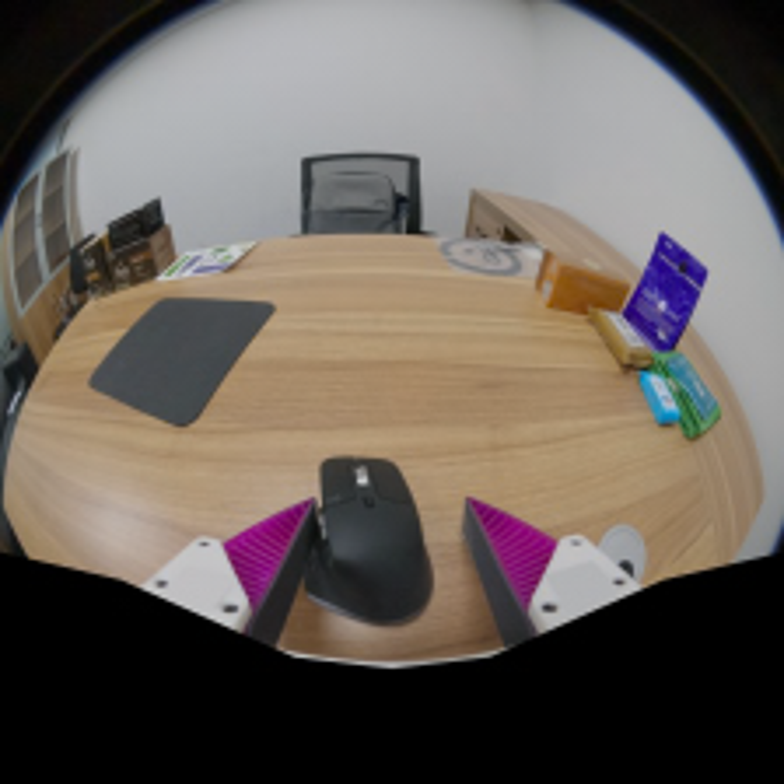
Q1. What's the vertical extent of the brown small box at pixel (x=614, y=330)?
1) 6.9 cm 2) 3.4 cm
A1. 2

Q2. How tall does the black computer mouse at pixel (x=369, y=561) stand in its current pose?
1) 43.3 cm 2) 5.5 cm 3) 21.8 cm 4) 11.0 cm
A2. 2

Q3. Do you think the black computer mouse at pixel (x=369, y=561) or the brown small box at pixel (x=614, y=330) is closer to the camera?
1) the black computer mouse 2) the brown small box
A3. 1

